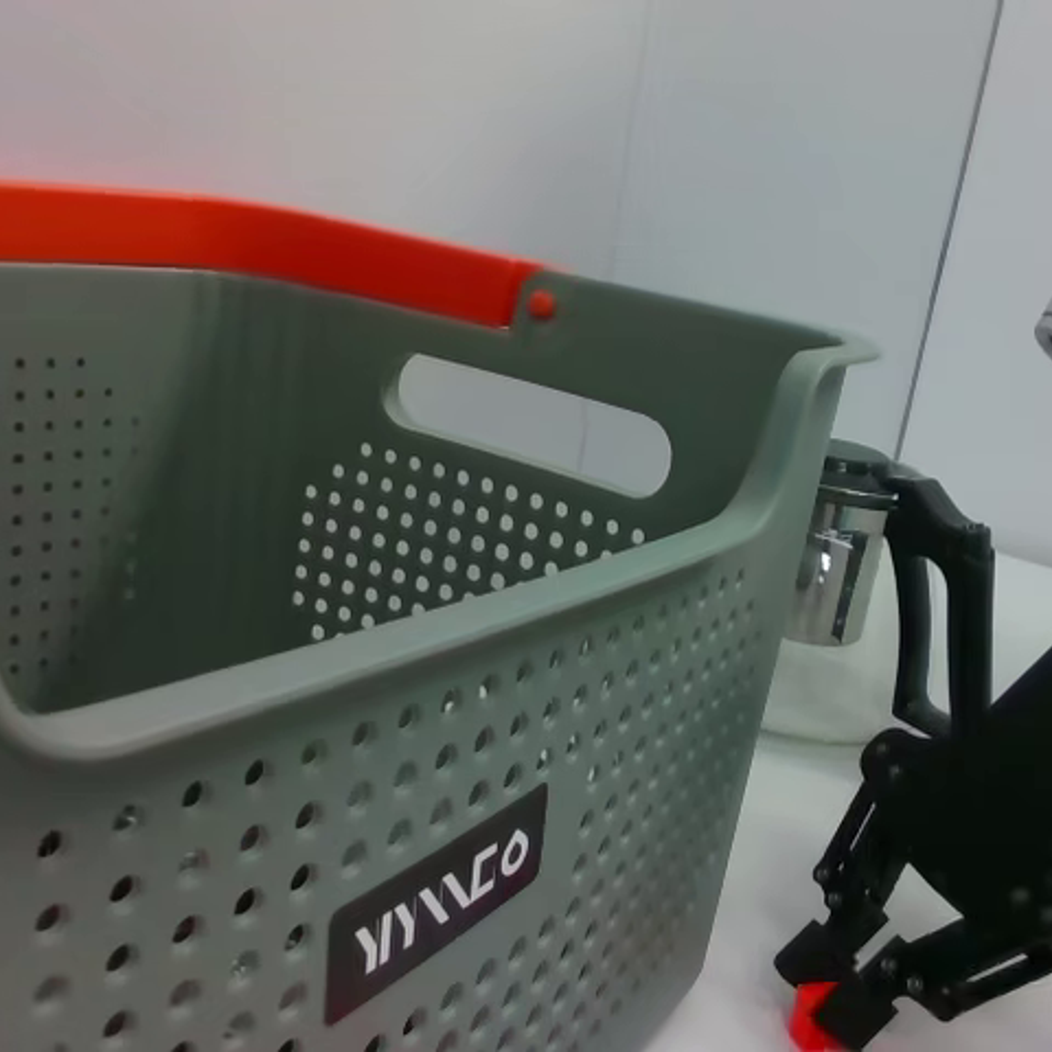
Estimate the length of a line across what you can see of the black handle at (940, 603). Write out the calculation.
Actual span ≈ 4.0 cm
Endpoints: (900, 605), (992, 602)
Span in pixels = √((992 − 900)² + (605 − 602)²) = 92 px
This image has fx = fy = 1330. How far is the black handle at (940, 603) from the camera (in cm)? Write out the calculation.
Depth = focal length × actual span ÷ span in pixels = 1330 × 4.0 ÷ 92 = 57.8 cm
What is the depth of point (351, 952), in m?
0.21
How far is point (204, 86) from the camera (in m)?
0.45
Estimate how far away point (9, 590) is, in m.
0.43
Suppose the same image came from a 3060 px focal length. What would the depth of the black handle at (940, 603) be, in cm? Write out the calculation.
Depth = focal length × actual span ÷ span in pixels = 3060 × 4.0 ÷ 92 = 133.0 cm
